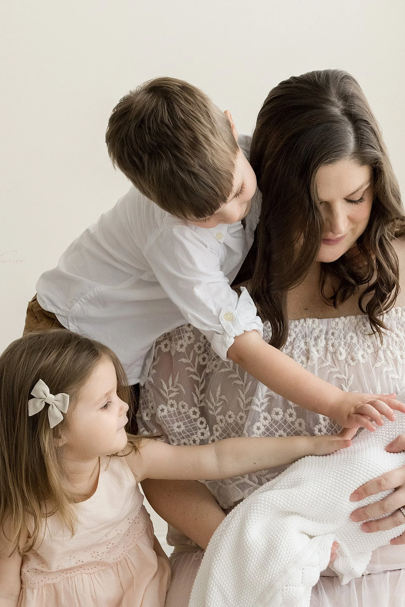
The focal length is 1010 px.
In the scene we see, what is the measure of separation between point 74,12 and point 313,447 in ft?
6.65

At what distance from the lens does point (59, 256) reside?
10.7ft

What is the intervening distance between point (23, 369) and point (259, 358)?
1.16 ft

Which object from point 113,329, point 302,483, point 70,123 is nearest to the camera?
point 302,483

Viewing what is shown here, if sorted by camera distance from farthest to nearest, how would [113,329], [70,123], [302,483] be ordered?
[70,123], [113,329], [302,483]

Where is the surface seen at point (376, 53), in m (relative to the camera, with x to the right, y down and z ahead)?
(0.56, -0.80, 3.30)

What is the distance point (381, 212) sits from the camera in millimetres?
1653

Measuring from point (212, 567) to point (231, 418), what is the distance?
0.35 meters

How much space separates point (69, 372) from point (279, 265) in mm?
401

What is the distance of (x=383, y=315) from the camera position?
1.67 metres

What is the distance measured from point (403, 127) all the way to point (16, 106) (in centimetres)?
124

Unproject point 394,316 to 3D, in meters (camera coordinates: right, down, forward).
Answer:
(0.32, 0.02, 1.67)

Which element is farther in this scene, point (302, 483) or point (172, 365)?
point (172, 365)

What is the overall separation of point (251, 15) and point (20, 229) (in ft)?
3.22

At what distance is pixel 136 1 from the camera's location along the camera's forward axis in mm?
3177

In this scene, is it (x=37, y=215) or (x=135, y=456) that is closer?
(x=135, y=456)

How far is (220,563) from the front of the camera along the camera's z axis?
4.64ft

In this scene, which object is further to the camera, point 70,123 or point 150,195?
point 70,123

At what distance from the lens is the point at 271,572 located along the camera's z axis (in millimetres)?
1370

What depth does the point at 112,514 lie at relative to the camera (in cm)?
155

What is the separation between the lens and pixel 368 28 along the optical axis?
328 cm

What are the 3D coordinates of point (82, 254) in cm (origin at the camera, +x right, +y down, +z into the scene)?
(-21, -8, 180)

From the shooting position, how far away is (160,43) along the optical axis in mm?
3208
